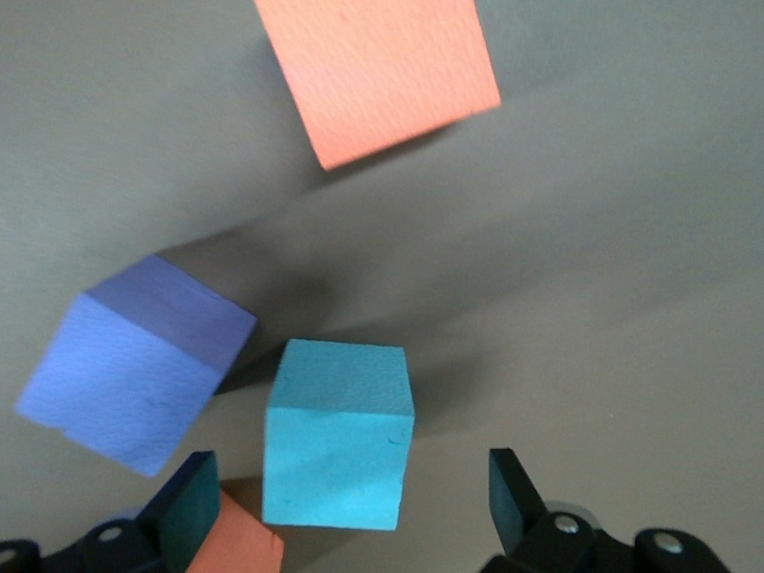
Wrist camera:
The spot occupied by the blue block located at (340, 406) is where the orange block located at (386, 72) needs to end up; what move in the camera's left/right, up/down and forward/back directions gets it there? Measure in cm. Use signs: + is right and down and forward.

(-1.8, 11.2, 4.4)

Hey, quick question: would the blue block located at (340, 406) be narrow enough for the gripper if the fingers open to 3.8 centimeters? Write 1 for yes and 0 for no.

0

